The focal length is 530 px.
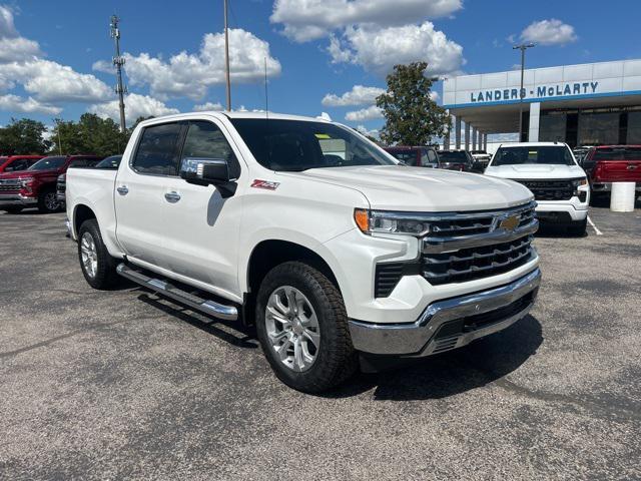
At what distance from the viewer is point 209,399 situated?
3.53m

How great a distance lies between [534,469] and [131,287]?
5149 mm

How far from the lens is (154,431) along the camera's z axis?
3139 millimetres

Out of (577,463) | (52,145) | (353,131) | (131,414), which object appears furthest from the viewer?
(52,145)

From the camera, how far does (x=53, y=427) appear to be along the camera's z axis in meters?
3.21

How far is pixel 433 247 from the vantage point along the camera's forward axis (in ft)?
9.98

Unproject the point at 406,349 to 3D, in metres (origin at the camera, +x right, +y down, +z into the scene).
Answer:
(0.49, 0.63, 3.05)

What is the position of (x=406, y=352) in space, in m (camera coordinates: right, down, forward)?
(0.50, 0.65, 3.05)

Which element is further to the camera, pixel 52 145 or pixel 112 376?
pixel 52 145

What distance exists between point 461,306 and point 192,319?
2.98 metres

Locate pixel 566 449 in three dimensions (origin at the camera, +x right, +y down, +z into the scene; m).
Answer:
(1.34, 1.14, 2.87)

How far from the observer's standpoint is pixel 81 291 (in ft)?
21.1

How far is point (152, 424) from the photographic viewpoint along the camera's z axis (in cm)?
322

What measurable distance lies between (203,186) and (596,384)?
3235 millimetres

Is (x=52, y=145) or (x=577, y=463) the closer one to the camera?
(x=577, y=463)

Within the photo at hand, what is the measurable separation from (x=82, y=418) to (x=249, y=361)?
127 centimetres

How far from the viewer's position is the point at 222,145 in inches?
168

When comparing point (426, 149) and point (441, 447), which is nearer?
point (441, 447)

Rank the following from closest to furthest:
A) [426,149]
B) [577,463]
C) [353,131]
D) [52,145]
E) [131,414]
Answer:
[577,463] < [131,414] < [353,131] < [426,149] < [52,145]

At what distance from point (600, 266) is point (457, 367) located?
4.48 meters

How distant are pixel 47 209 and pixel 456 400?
16.7 metres

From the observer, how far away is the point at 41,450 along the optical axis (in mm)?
2949

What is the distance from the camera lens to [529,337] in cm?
458
